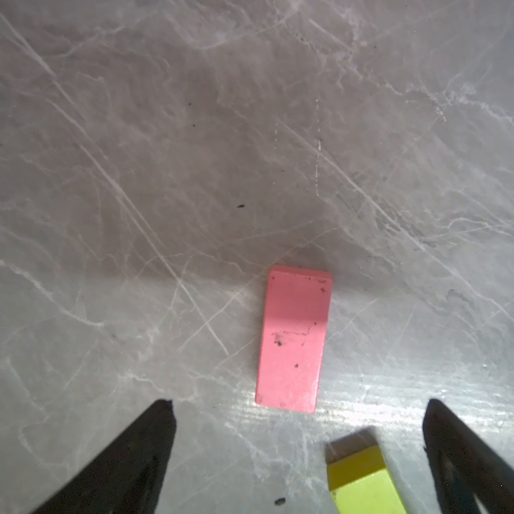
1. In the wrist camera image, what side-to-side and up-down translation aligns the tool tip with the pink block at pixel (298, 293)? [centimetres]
0.1 cm right; 1.6 cm up
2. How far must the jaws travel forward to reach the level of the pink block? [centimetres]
4.5 cm
